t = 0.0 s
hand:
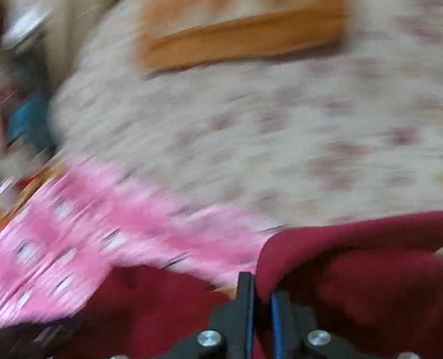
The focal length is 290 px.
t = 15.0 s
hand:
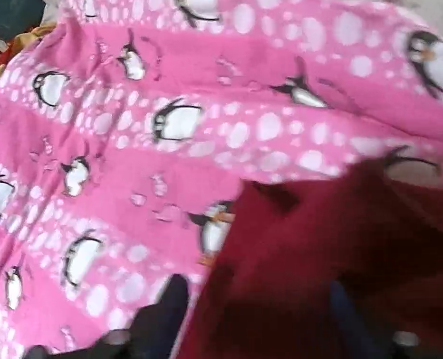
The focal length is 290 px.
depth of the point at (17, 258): 252 mm.
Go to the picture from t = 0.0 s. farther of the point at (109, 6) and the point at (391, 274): The point at (109, 6).
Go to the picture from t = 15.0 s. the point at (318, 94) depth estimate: 196 mm.
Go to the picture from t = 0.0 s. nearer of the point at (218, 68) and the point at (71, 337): The point at (71, 337).
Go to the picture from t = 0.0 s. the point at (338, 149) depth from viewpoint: 334 mm.
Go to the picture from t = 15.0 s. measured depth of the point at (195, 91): 260 mm.
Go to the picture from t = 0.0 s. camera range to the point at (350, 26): 292 mm.
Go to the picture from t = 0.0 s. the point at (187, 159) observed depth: 476 mm.
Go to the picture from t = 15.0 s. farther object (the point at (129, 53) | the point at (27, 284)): The point at (129, 53).
